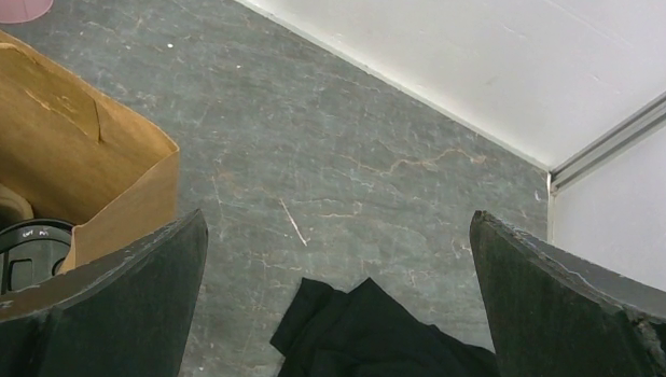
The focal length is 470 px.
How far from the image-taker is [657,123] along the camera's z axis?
66.3 centimetres

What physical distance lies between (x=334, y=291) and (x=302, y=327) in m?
0.06

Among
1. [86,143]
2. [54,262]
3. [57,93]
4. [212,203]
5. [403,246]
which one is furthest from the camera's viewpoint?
[403,246]

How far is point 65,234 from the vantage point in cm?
35.5

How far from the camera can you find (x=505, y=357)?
0.12m

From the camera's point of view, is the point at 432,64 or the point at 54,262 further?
the point at 432,64

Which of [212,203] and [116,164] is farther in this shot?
[212,203]

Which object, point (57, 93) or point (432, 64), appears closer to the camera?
point (57, 93)

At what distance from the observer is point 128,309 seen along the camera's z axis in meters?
0.10

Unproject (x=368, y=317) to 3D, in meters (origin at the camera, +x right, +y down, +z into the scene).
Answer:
(0.039, 0.142, 0.520)

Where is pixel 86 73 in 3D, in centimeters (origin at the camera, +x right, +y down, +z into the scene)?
(-31.1, -14.5, 58.7)

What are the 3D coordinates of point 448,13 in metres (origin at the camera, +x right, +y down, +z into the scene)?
(0.172, -0.259, 0.673)

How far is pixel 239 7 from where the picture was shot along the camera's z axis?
2.415 ft

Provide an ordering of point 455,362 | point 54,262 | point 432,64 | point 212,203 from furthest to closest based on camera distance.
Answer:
point 432,64 > point 212,203 > point 455,362 > point 54,262

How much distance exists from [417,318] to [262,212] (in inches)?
9.16

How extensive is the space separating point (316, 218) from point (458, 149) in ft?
0.95

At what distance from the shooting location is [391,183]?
2.199ft

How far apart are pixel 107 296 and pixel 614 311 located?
0.09 m

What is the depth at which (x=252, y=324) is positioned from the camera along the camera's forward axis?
51.2 cm

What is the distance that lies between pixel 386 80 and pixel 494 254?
2.219 feet

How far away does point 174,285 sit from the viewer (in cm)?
12.0

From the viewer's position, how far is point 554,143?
2.586 ft

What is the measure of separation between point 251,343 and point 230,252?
10.3cm
